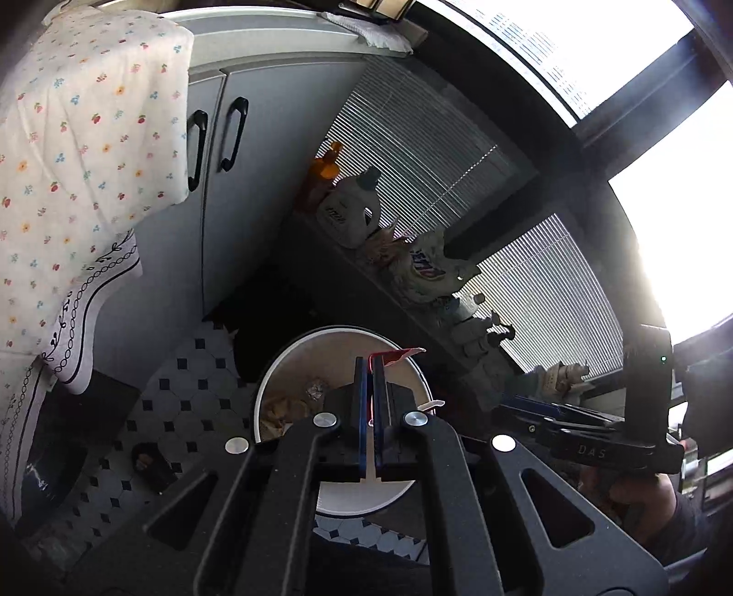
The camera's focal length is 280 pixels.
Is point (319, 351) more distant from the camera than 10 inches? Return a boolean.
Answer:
true
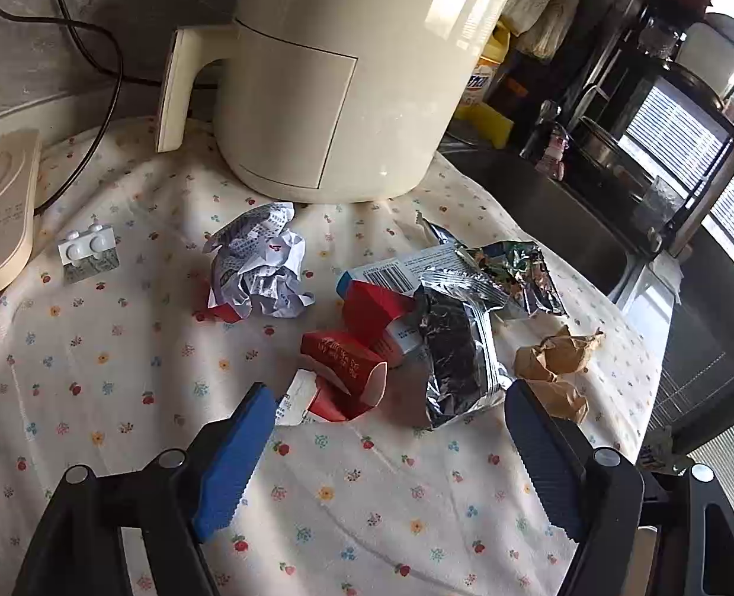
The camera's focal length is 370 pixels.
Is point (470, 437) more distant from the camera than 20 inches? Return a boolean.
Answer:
false
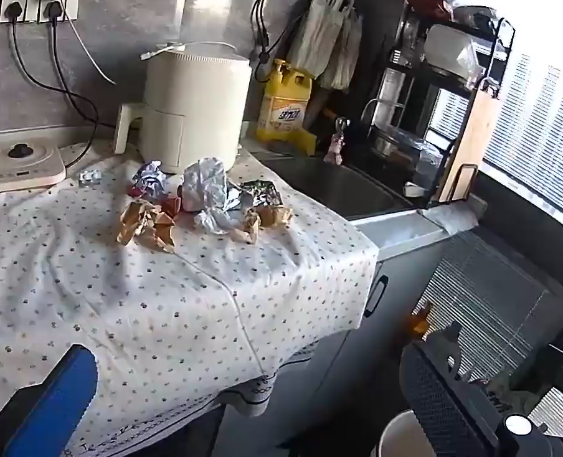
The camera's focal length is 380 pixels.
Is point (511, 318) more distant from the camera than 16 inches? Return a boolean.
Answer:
true
